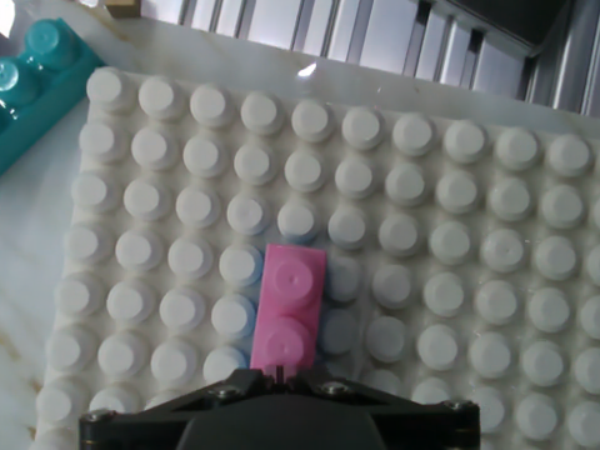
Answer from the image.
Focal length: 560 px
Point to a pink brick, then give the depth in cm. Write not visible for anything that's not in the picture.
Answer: [293, 304], 27.5 cm
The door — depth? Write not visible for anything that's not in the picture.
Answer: not visible
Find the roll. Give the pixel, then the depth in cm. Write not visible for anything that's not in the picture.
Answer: not visible
